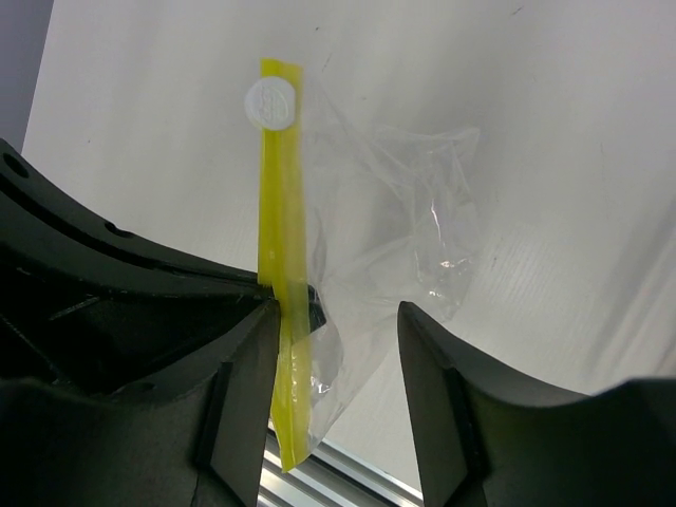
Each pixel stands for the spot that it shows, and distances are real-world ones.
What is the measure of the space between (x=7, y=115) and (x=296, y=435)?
540 millimetres

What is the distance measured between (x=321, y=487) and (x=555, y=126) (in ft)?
1.222

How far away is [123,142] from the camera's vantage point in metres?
0.429

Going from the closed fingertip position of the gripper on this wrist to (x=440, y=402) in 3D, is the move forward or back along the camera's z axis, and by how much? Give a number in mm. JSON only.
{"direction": "back", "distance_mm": 62}

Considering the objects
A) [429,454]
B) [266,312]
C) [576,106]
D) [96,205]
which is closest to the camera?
[429,454]

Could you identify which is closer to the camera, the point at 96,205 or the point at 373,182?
the point at 373,182

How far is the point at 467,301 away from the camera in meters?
0.335

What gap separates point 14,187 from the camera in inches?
4.26

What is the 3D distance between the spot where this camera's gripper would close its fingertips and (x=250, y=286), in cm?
3.3

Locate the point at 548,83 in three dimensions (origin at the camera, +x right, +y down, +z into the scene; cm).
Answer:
(15.3, -12.9, 30.4)

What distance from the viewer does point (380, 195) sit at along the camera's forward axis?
0.345 metres

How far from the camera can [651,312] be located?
295 mm

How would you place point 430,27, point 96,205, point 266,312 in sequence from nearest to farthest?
1. point 266,312
2. point 430,27
3. point 96,205

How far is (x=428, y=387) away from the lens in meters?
0.100

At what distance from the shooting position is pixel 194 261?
0.488 ft

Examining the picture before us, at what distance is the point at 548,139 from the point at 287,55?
0.230m

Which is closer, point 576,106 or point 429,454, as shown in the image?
point 429,454

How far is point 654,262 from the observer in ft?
0.959

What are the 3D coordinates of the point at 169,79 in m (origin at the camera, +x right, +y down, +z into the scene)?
(-0.171, -0.176, 0.405)

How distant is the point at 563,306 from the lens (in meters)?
0.313

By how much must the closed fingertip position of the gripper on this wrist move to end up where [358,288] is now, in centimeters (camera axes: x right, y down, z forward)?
(1.6, 0.7, 21.1)

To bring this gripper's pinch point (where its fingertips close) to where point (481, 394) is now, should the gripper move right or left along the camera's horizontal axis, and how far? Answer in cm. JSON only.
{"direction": "right", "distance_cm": 2.5}

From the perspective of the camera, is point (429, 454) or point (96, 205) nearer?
point (429, 454)

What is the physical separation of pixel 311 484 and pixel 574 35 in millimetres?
438

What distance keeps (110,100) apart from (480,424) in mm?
490

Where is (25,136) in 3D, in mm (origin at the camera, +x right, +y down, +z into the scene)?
(-366, -140, 473)

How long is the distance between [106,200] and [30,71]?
0.611 ft
